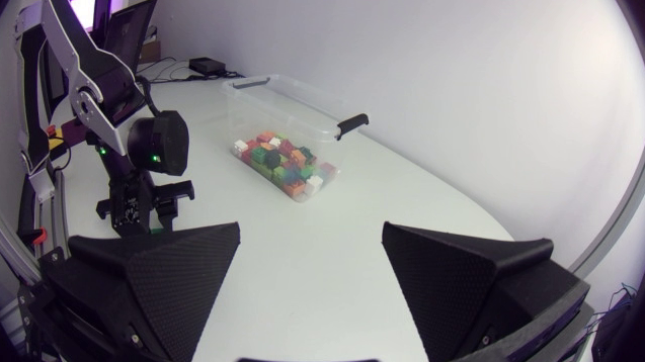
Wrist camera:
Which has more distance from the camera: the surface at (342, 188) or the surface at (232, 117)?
the surface at (342, 188)
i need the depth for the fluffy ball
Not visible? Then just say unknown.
unknown
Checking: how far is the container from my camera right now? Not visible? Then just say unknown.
21.2 in
